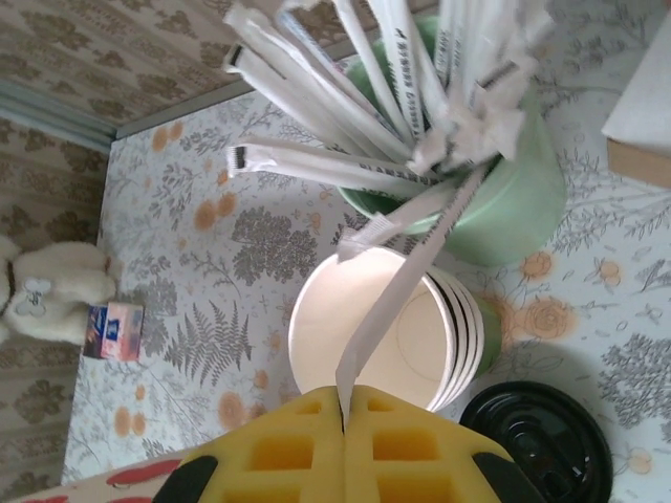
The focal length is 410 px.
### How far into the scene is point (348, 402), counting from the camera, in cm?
7.9 cm

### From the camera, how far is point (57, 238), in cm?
68.8 cm

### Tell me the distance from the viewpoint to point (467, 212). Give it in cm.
18.8 cm

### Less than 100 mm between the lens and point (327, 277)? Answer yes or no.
No

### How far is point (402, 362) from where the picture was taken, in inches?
10.7 in

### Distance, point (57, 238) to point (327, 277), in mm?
673 mm

